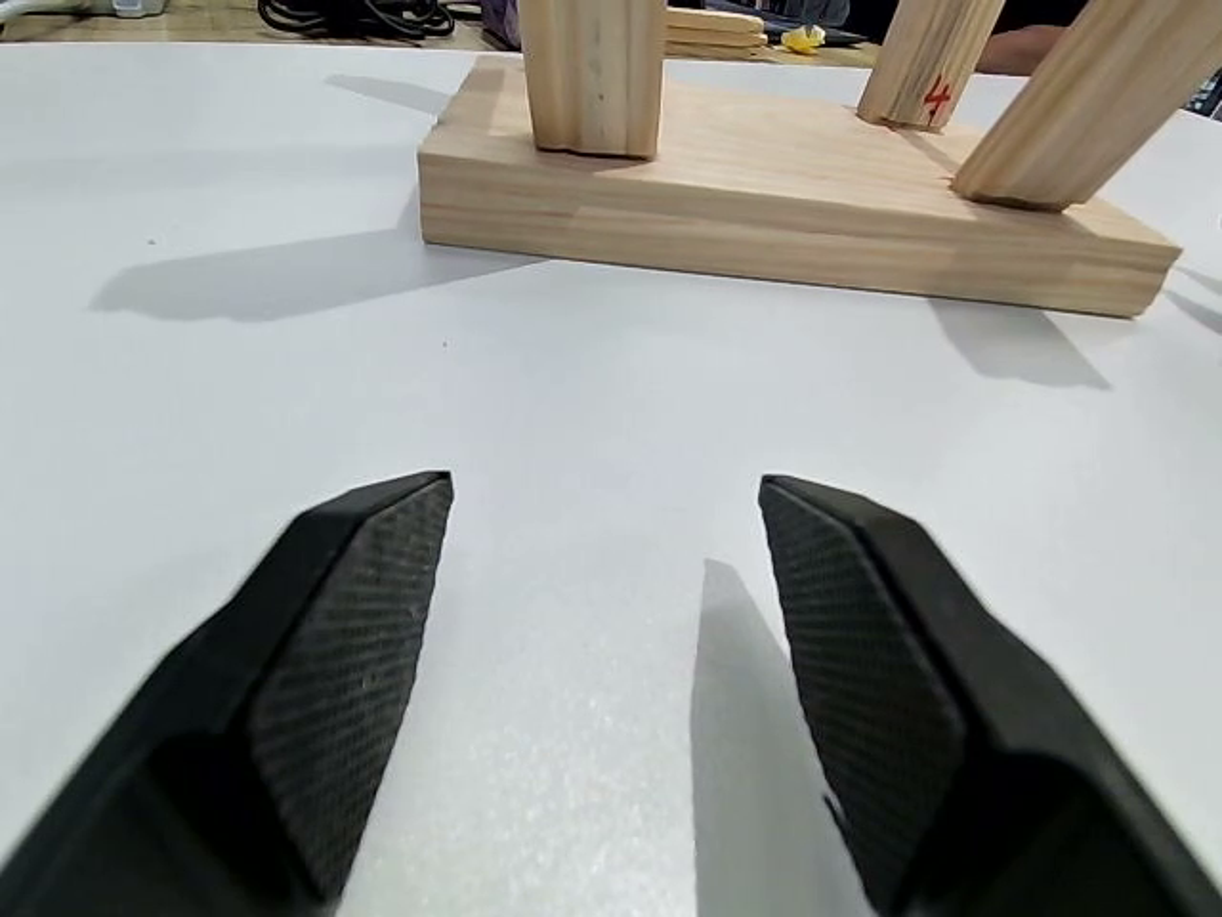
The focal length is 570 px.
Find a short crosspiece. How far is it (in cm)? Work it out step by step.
Pixel: (936, 39)
Endpoints: (886, 41), (968, 73)
Span in pixels = sqrt((968 - 886)^2 + (73 - 41)^2) = 88 px
Actual span: about 4.1 cm
Distance from the camera = focal length * actual span / span in pixels = 570 * 4.1 / 88 = 26.6 cm
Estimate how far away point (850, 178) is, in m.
0.204
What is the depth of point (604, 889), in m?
0.071
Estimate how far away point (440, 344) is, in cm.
14.7
